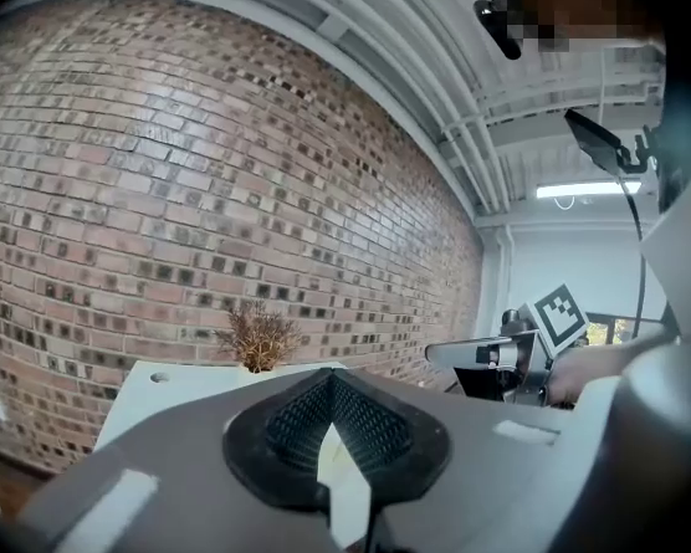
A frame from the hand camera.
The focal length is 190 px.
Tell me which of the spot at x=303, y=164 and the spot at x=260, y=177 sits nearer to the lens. spot at x=260, y=177
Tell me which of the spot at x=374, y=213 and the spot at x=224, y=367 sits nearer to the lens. spot at x=224, y=367
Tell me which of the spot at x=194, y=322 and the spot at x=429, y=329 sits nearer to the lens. spot at x=194, y=322
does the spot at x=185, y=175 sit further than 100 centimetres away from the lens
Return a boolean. false
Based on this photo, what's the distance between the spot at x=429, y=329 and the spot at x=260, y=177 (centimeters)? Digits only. 158.0
